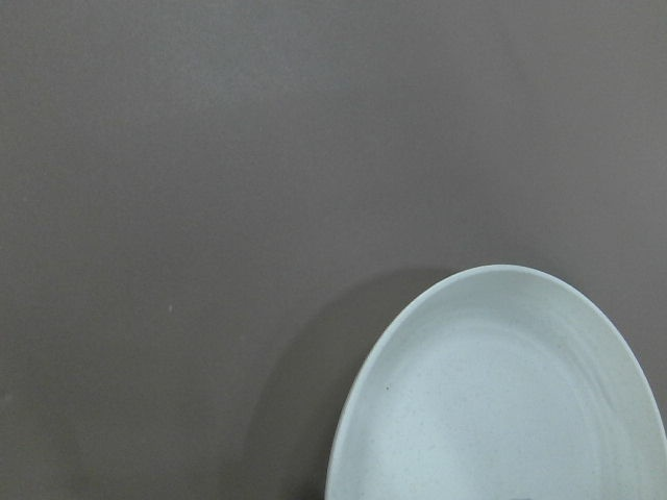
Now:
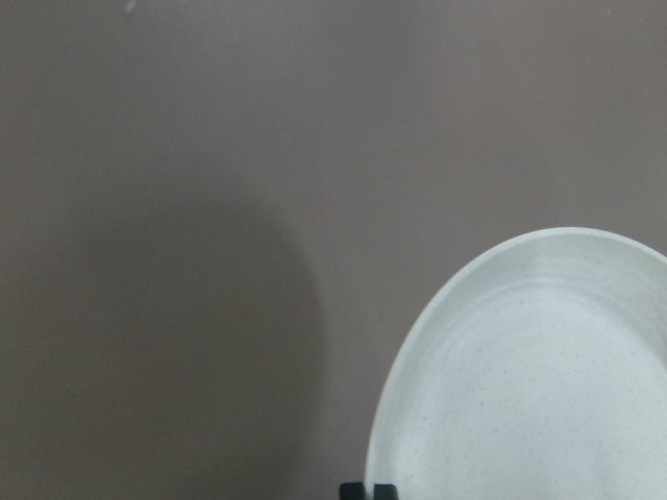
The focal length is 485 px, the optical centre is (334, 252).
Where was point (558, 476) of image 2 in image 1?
out of view
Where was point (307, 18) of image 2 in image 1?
out of view
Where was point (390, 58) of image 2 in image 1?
out of view
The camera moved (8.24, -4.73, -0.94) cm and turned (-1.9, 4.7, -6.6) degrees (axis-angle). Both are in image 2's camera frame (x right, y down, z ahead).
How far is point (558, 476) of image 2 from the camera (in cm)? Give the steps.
In image 1: out of view, so can't triangulate
Depth by eye ≈ 19.7 cm
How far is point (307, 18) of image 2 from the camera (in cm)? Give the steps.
In image 1: out of view, so can't triangulate
Depth by eye ≈ 30.6 cm
